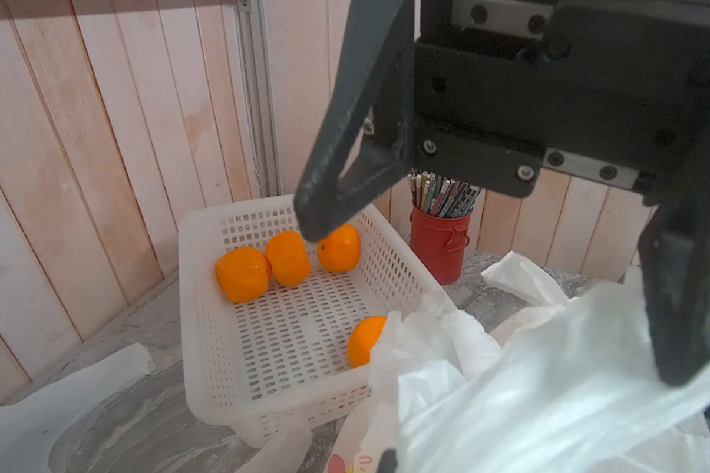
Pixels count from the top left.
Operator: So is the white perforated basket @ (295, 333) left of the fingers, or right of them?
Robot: Should be left.
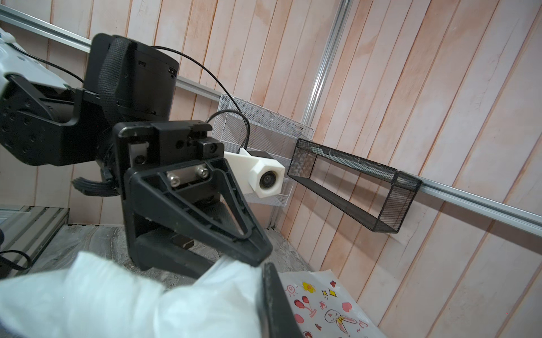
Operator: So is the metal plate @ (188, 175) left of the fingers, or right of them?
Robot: Should be left.
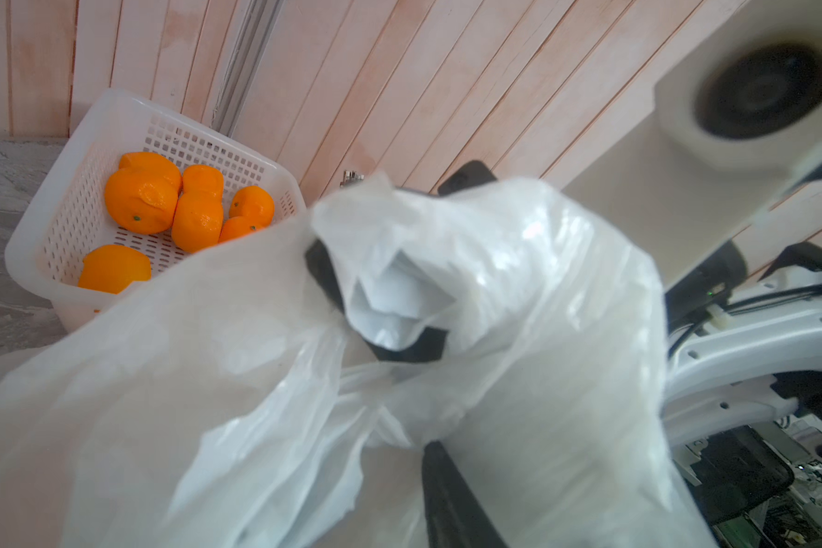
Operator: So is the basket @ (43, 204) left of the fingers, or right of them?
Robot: Should be left.
